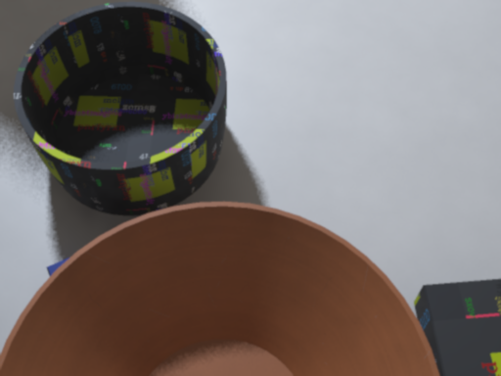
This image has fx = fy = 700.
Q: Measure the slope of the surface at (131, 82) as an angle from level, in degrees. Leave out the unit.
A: 0
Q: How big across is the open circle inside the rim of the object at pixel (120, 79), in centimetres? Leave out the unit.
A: 11
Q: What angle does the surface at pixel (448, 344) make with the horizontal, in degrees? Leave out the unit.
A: 0
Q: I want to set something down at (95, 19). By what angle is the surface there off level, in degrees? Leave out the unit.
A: 90
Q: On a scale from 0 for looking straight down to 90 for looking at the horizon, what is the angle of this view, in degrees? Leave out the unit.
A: 30
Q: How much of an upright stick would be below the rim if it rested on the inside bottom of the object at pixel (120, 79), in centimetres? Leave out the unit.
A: 6
